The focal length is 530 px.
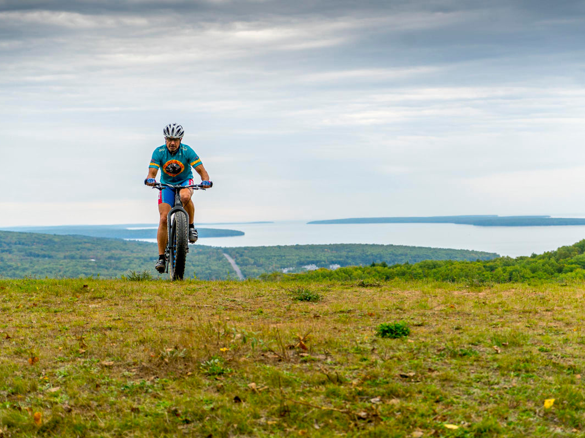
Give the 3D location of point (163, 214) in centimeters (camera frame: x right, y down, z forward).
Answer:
(-319, -11, 1315)

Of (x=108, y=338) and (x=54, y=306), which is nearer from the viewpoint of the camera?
(x=108, y=338)

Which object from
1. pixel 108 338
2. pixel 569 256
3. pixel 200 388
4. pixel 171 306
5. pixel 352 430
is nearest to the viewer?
pixel 352 430

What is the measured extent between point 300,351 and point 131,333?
98.3 inches

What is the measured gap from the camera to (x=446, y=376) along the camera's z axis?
211 inches

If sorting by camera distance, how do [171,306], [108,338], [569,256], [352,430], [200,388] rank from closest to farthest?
[352,430] → [200,388] → [108,338] → [171,306] → [569,256]

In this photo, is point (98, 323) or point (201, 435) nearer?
point (201, 435)

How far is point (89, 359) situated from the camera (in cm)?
622

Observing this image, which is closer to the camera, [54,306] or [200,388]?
[200,388]

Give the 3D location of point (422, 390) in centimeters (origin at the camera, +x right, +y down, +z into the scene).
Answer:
(125, 165, 508)

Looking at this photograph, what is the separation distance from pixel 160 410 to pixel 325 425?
1.52 meters

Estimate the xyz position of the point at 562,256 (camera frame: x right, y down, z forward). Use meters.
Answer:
(15.58, 2.17, 30.42)

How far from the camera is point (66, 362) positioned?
614 centimetres

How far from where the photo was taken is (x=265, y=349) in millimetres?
6230

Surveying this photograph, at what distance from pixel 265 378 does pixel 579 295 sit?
23.6ft

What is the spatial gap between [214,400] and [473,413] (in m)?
2.35

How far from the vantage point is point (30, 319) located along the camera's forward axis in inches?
328

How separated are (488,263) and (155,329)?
19.0 m

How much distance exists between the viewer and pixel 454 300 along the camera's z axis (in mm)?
9350

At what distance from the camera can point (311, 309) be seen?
904 centimetres

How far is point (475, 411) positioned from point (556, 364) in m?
1.56

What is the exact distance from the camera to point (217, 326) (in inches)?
289

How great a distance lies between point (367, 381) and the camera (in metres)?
5.28
